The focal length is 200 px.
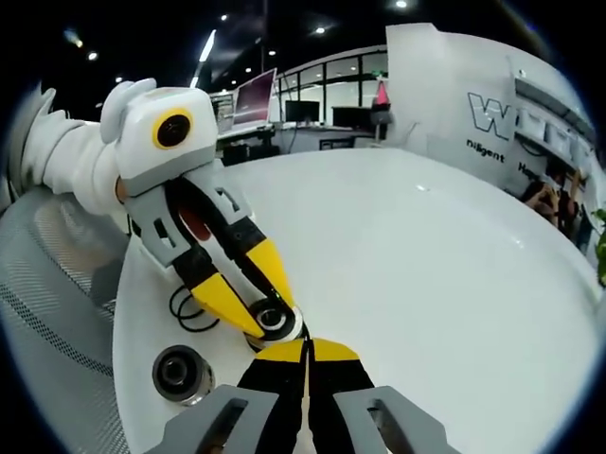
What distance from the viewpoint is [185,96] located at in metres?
0.08

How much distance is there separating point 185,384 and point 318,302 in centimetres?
11.8

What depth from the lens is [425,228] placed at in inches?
10.02

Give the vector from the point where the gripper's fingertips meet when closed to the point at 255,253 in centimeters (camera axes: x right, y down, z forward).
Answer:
(-3.6, -5.4, 0.1)

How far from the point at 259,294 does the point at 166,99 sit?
16.3cm

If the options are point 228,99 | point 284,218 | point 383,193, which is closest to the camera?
point 284,218

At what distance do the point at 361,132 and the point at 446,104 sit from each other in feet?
3.65

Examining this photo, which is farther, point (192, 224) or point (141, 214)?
point (192, 224)

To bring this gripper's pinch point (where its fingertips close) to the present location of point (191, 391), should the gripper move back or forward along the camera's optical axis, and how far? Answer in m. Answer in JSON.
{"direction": "back", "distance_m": 0.048}

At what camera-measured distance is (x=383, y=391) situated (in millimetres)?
50

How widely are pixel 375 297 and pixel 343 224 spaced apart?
123mm

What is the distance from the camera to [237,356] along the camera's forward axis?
0.12 meters

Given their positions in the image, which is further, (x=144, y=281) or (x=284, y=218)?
(x=284, y=218)

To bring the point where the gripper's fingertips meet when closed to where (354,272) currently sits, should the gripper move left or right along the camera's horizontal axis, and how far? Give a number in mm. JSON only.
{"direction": "right", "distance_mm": 43}

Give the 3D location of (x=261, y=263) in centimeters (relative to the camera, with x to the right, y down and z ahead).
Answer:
(-2.8, 1.5, 12.6)

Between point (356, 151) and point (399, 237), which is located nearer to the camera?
point (399, 237)

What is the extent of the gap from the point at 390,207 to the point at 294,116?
8.253ft

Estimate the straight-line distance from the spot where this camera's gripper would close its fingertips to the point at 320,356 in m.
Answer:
0.05

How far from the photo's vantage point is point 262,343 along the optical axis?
11.4 cm

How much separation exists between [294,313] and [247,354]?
45 millimetres

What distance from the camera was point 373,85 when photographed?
2427mm

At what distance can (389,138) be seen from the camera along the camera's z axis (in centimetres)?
205.7

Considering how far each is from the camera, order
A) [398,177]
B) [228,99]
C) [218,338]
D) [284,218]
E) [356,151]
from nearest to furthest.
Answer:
[218,338] → [284,218] → [398,177] → [356,151] → [228,99]

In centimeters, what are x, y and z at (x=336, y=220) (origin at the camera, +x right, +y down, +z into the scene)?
(4.2, -2.7, 26.9)

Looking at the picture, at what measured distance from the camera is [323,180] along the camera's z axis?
0.42 meters

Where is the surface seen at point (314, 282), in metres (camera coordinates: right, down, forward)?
(0.008, 0.037, 0.176)

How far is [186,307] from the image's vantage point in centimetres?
14.7
